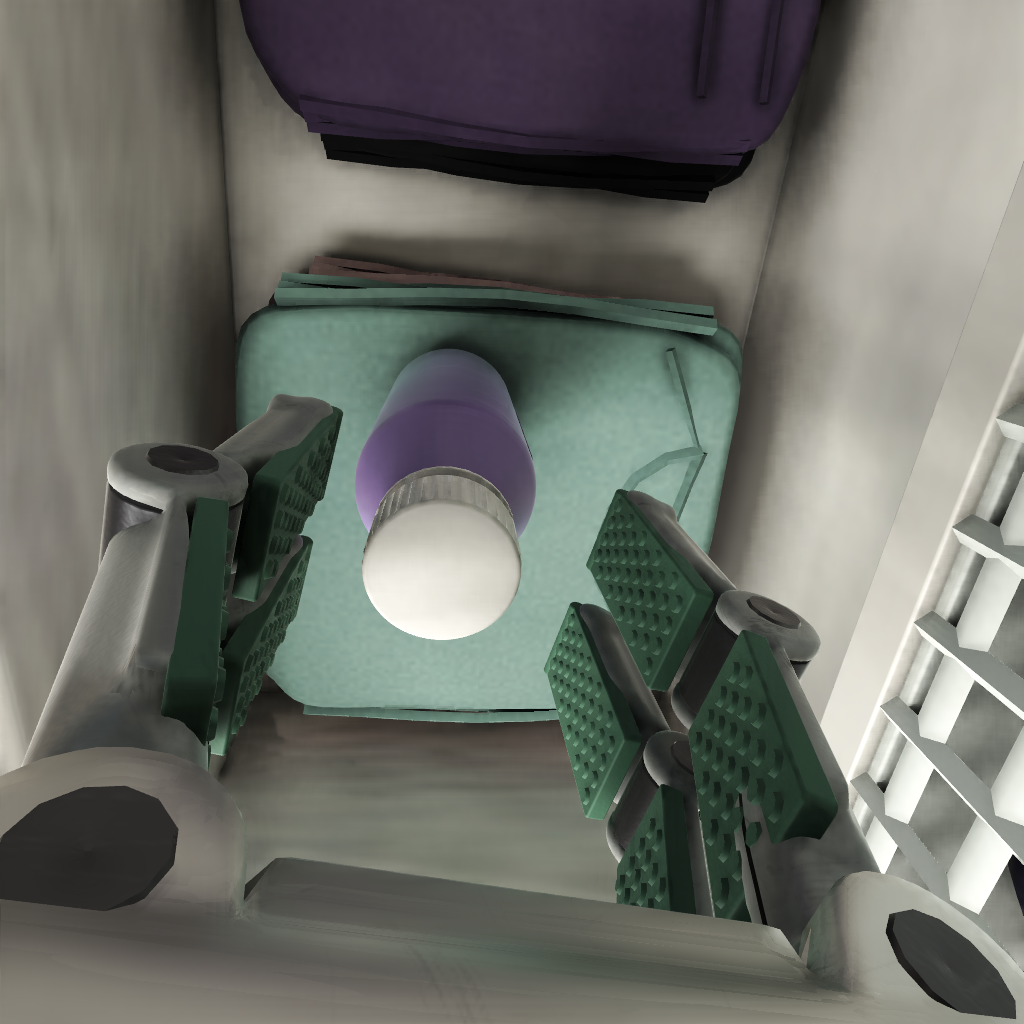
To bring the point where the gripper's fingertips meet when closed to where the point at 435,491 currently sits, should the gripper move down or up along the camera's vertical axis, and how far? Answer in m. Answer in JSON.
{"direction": "up", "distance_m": 0.019}

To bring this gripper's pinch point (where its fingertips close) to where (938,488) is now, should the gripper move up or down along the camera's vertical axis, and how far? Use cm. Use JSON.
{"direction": "up", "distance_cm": 2.0}

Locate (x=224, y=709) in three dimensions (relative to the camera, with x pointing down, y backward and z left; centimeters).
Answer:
(3.1, -9.9, 4.5)

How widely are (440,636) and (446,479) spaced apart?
3.5 cm

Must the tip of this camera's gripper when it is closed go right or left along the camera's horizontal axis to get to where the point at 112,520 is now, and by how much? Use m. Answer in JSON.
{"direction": "left", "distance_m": 0.036}

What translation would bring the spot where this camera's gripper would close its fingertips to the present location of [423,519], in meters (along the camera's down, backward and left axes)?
(-0.013, 0.001, 0.006)

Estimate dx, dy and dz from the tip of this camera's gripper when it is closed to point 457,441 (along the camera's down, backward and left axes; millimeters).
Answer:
(-33, -30, 2)

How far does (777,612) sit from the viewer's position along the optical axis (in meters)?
0.10

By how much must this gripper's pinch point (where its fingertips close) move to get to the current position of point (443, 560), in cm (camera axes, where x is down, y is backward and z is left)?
(-0.5, -0.3, 0.3)

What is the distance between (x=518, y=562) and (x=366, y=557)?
0.03m

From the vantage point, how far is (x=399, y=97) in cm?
24.9

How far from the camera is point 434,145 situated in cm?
27.7

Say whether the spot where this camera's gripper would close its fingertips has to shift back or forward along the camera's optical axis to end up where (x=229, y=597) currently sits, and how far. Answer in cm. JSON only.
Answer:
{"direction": "back", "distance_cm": 2.0}

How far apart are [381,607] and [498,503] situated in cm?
3.4

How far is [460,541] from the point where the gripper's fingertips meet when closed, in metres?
0.009

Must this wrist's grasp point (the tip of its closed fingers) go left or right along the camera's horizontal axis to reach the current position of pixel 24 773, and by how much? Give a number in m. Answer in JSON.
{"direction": "left", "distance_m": 0.016}

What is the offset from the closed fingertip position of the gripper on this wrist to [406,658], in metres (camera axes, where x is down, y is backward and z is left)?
(0.059, -0.188, 0.041)

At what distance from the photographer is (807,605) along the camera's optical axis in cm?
27.4

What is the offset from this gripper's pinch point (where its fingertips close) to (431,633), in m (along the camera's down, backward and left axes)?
(0.012, -0.010, 0.006)

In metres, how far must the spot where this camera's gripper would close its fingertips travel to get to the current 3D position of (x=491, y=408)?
0.07
